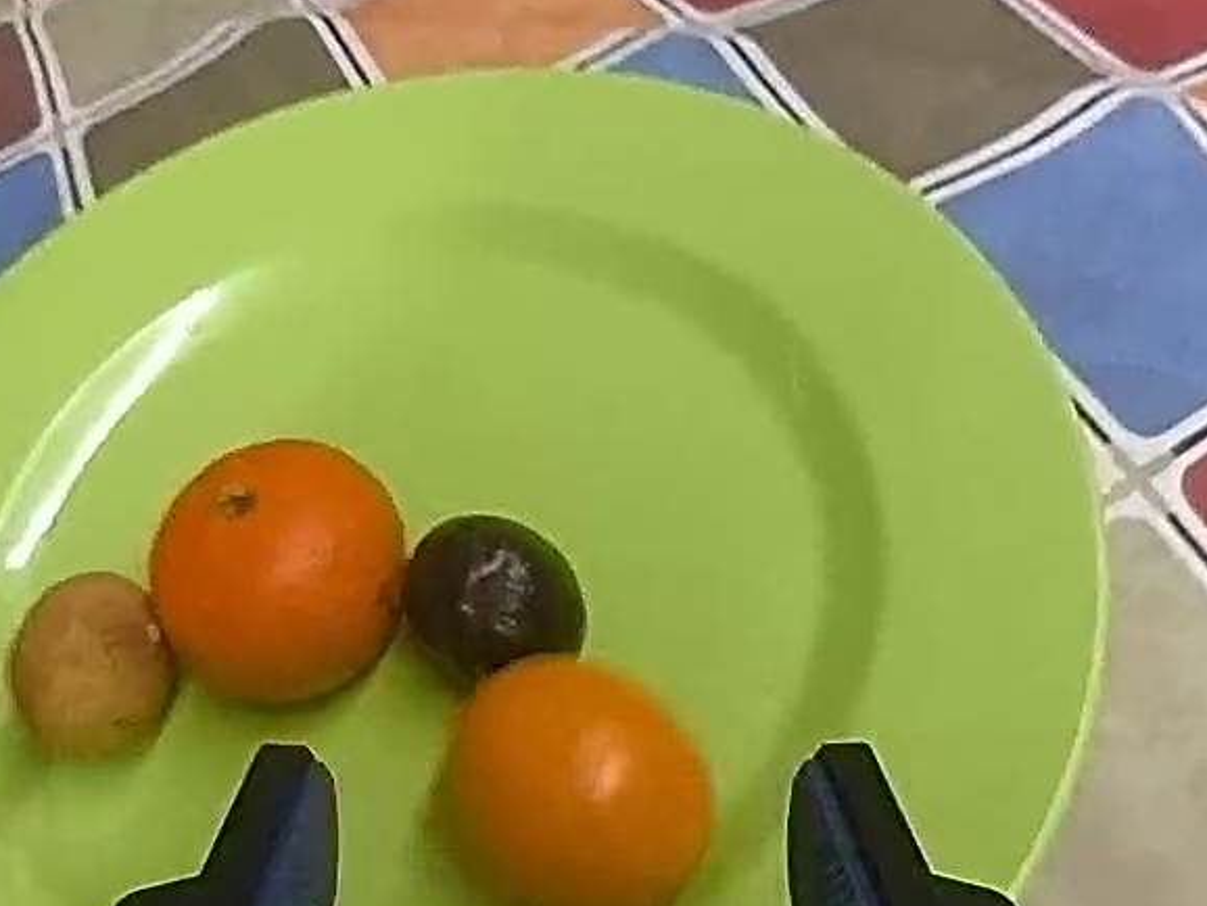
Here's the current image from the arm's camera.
Of the two objects, the small orange at (x=282, y=541) and the tan round fruit at (x=84, y=664), the one with the shorter real length is the tan round fruit.
The tan round fruit at (x=84, y=664) sits, compared with the small orange at (x=282, y=541), to the left in the photo.
direction to move the lime-green plate at (x=629, y=316) to reach the small orange at (x=282, y=541), left or right: left
The way the lime-green plate at (x=629, y=316) must go, vertically in the frame, to land at the tan round fruit at (x=84, y=664) is down.
